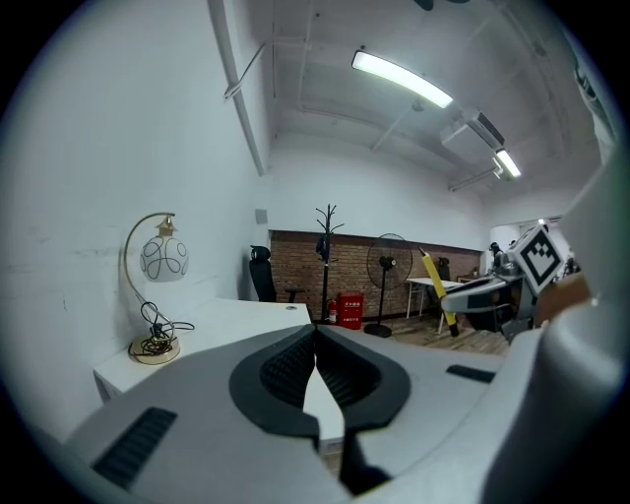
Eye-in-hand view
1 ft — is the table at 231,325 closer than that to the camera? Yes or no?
No.
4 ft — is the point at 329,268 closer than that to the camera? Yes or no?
No.
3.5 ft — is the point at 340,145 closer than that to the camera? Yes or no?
No.
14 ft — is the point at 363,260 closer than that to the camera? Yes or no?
Yes.
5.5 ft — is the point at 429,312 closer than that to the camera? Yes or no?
No.
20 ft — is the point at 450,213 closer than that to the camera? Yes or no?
Yes.
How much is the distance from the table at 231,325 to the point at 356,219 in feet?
7.2
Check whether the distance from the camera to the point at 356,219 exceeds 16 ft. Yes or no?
No.
